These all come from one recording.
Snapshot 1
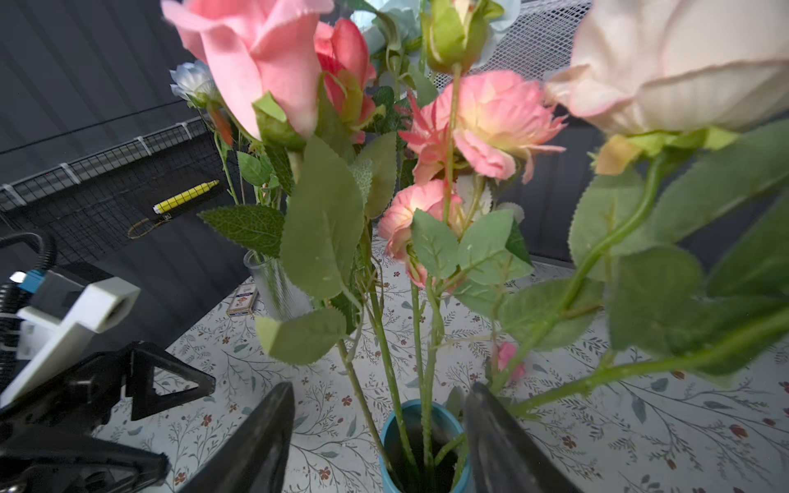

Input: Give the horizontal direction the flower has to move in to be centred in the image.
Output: Left
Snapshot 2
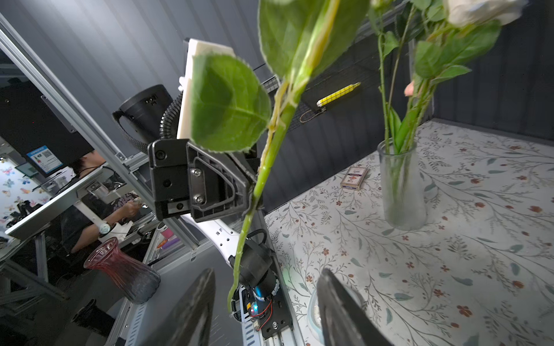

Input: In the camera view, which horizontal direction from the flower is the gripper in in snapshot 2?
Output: Left
